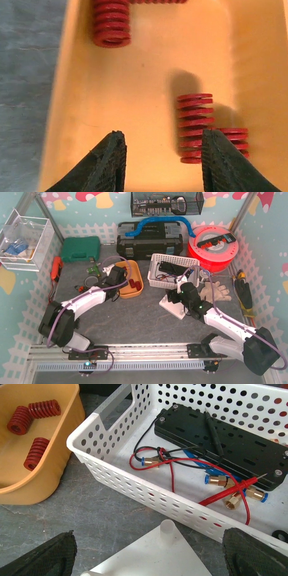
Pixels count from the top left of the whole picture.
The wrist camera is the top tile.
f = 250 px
Input: Can you see if the orange tray at column 247, row 34 is left of the fingertips? Write 1 for yes and 0 for no.
Output: 0
Input: How far ahead of the fingertips, along the approach axis, is the orange tray at column 247, row 34 in mm?
Output: 154 millimetres
